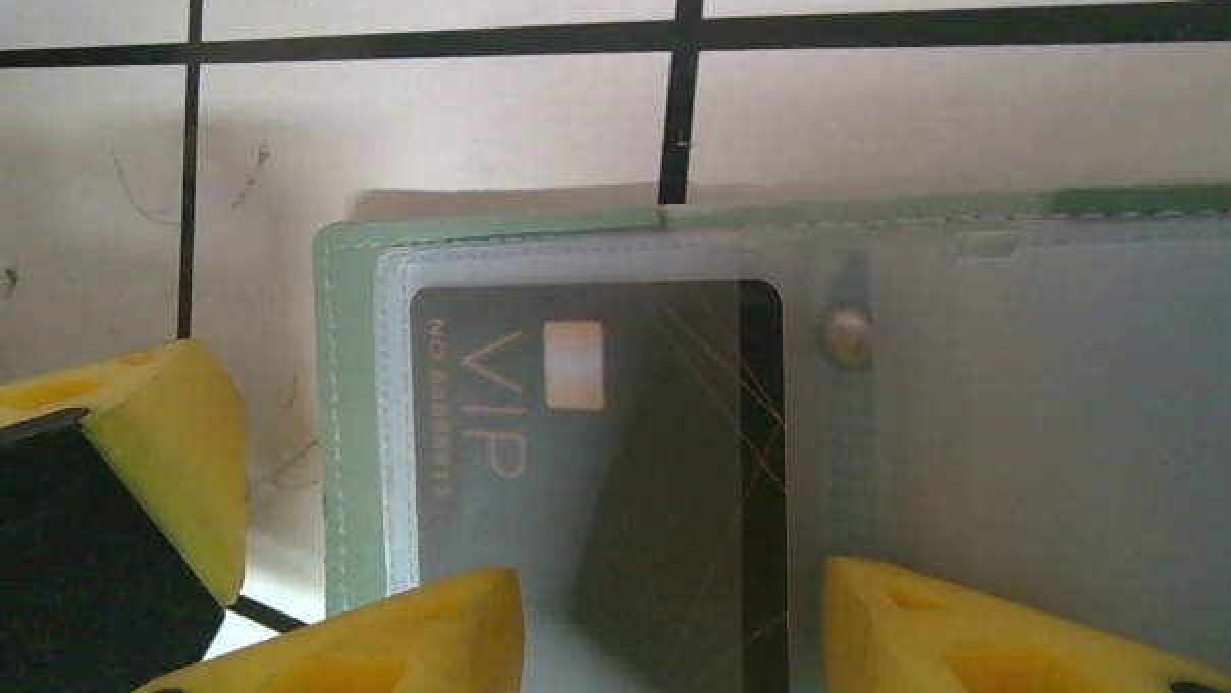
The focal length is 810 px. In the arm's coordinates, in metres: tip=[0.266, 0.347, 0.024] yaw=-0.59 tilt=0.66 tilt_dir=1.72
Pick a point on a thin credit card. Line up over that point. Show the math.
Thin credit card: pixel (600, 422)
Going straight down, the gripper lands at: (696, 588)
Offset right in the picture ≈ -0.012 m
Offset up in the picture ≈ 0.020 m
Picture right, in the arm's axes = (cos(yaw), sin(yaw)) = (cos(-0.59), sin(-0.59)) = (0.831, -0.556)
Picture up, in the arm's axes = (-sin(yaw), cos(yaw)) = (0.556, 0.831)
Move = offset right × picture right + offset up × picture up = -0.012 × (0.831, -0.556) + 0.020 × (0.556, 0.831) = (0.001, 0.023) m
New position = tip + move = (0.266, 0.347) + (0.001, 0.023) = (0.267, 0.370) m
Distance to move = √(0.001² + 0.023²) = 0.023 m
Lined up to begin with (within 0.02 m)? 0.023 ≥ 0.02, so no
